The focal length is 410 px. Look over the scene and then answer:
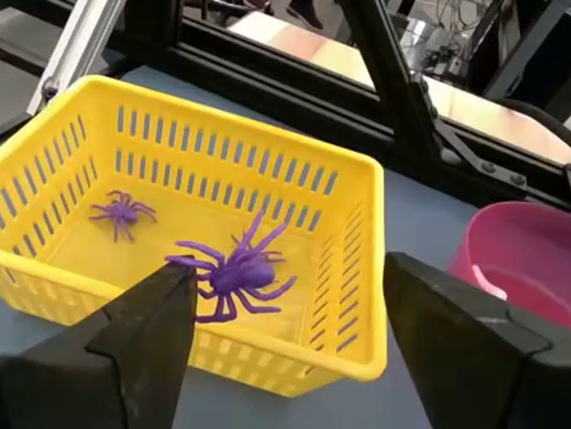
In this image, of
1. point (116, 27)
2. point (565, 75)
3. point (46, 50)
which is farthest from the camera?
point (565, 75)

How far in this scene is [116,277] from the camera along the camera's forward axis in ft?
0.60

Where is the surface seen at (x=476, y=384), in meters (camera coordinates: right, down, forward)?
(0.032, 0.029, 0.073)

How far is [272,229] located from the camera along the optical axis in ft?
0.75

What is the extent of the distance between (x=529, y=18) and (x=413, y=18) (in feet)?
3.60

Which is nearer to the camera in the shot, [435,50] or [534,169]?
[534,169]

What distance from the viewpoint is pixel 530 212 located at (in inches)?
9.20

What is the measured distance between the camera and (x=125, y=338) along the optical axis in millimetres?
62

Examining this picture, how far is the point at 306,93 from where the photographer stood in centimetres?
31.9

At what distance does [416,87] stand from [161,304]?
242mm

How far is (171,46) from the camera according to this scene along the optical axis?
12.41 inches

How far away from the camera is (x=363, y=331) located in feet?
0.48

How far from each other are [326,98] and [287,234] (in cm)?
15.1

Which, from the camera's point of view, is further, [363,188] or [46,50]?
[46,50]

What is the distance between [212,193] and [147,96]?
60mm

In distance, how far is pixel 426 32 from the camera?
2.31m

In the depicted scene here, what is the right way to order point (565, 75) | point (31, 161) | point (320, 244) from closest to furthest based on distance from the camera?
point (31, 161) → point (320, 244) → point (565, 75)

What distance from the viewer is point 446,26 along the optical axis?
232.7 centimetres

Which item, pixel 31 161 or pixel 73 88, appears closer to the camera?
pixel 31 161

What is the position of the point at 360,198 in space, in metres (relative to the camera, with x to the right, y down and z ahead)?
(0.035, -0.008, 0.203)

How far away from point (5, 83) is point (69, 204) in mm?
1574

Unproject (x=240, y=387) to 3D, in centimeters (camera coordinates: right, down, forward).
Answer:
(-1.9, 7.2, 17.1)

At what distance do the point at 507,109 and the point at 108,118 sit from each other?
399mm
